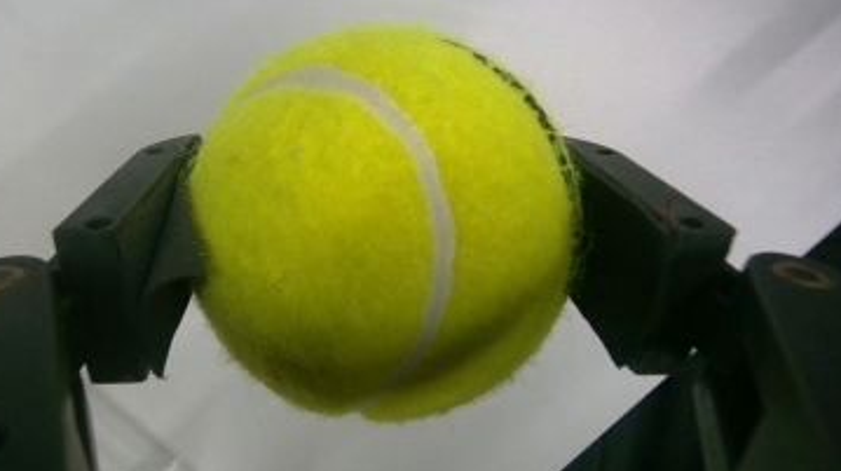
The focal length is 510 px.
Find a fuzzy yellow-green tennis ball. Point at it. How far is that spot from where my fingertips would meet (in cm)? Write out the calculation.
Where the fingertips would meet: at (374, 179), depth ≈ 10.8 cm
Fuzzy yellow-green tennis ball: at (383, 195), depth ≈ 7.0 cm
Ahead = object depth - fingertip depth = 7.0 - 10.8 = -3.8 cm
Right of the fingertips ≈ 0.0 cm
Down from the fingertips ≈ 0.4 cm
Distance = √(ahead² + right² + down²) = √((-3.8)² + 0.0² + 0.4²) = 3.8 cm
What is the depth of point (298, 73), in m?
0.081
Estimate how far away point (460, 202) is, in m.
0.071
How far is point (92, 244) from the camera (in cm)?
7.0
